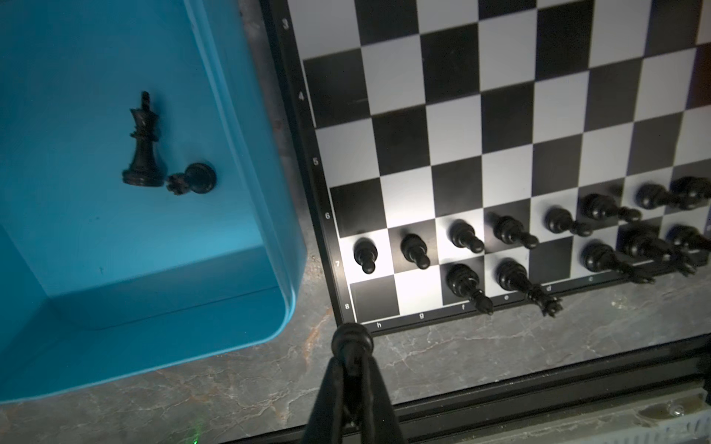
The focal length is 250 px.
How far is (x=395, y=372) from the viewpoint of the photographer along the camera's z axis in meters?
0.217

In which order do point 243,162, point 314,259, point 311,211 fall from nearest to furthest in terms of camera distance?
point 243,162, point 311,211, point 314,259

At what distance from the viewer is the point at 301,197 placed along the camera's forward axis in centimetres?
16.8

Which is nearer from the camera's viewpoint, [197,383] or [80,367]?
[80,367]

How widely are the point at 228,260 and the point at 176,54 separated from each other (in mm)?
119

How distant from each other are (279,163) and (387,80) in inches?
3.07

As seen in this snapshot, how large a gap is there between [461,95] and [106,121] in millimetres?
208

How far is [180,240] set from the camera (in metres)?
0.169

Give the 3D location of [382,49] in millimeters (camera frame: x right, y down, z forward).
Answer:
(16, -88, 132)

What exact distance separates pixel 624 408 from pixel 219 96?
1.338ft

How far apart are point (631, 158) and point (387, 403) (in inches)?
8.20

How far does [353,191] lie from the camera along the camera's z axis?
0.503ft

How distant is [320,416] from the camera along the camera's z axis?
0.211 feet

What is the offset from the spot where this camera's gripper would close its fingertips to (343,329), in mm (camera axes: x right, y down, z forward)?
(-3, -11, 9)

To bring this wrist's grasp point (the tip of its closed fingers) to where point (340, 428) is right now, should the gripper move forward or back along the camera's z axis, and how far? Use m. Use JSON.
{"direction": "back", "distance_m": 0.031}

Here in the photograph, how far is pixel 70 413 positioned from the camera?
209 millimetres

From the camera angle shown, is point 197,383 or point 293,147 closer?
point 293,147

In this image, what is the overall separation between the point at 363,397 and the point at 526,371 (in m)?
0.233

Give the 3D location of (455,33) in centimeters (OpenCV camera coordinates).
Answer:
(5.4, -9.6, 13.2)

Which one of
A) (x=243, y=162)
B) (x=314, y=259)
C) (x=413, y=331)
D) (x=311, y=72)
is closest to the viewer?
(x=243, y=162)

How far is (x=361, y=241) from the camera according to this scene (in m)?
0.163

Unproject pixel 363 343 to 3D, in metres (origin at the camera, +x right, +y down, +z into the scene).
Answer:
(0.004, 0.043, 0.097)

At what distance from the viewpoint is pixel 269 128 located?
14.8 cm

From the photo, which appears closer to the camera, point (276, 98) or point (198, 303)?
point (276, 98)

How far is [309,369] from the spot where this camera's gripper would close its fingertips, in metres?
0.137

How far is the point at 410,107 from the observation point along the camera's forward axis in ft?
0.464

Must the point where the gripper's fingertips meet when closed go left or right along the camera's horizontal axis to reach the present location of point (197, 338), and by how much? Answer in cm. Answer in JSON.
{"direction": "left", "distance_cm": 9.0}
